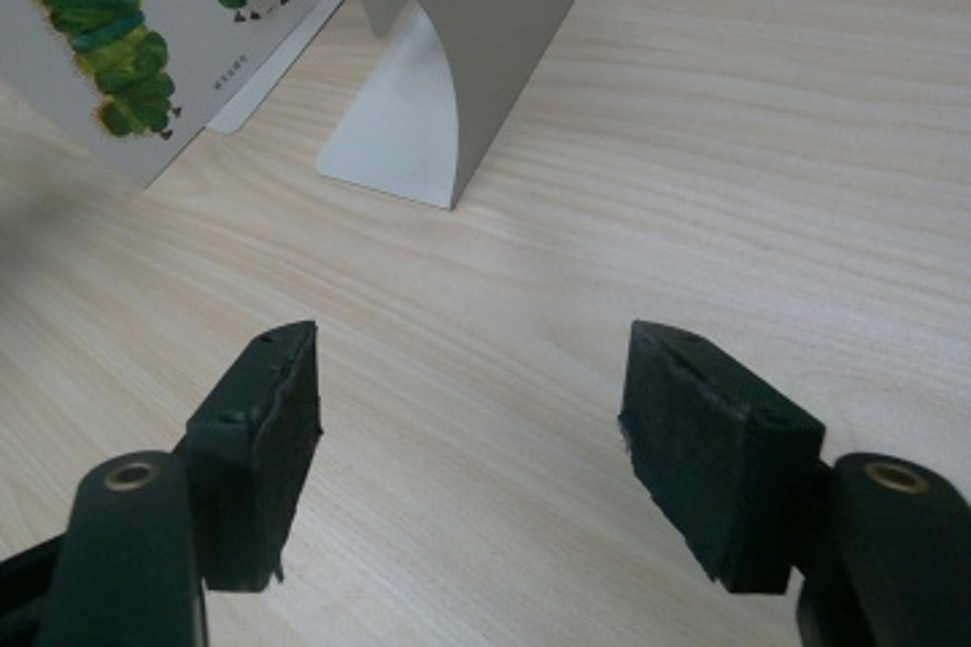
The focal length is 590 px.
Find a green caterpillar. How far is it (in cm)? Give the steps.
Pixel: (117, 47)
Endpoints: (88, 76), (163, 38)
Size in pixels = √((163 - 88)² + (76 - 38)²) = 84 px
Actual size ≈ 4.2 cm
Depth = focal length · actual size / size in pixels = 590 · 4.2 / 84 = 29.5 cm
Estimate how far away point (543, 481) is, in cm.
19.1
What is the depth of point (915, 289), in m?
0.176
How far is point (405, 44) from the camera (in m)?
0.303
